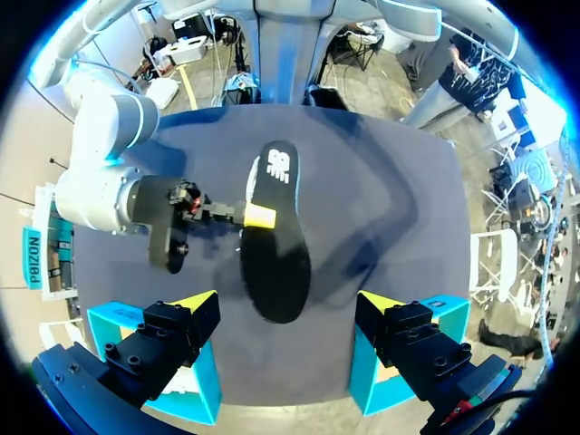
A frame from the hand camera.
- i need the depth for the spot at column 146, row 207
A rough figure will do.
- About 18 cm.
- What's the range from the camera to the spot at column 205, row 242? A rough figure will do.
- About 46 cm.
- Determine whether the spot at column 226, row 127 or the spot at column 295, row 227 is closer to the camera.
- The spot at column 295, row 227.
